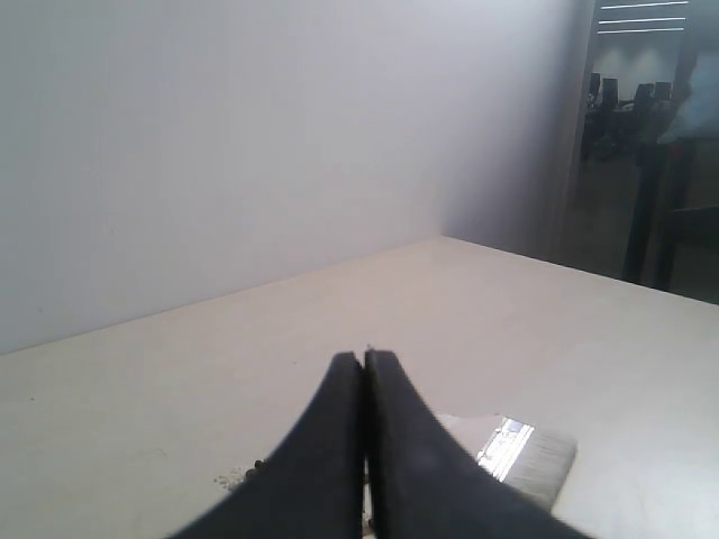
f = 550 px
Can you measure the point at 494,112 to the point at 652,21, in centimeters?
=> 40.4 cm
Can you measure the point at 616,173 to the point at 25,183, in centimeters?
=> 120.9 cm
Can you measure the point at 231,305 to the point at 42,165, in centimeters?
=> 28.9 cm
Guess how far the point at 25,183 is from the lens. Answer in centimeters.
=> 60.3 cm
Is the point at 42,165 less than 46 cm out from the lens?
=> no
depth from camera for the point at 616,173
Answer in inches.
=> 51.9 in
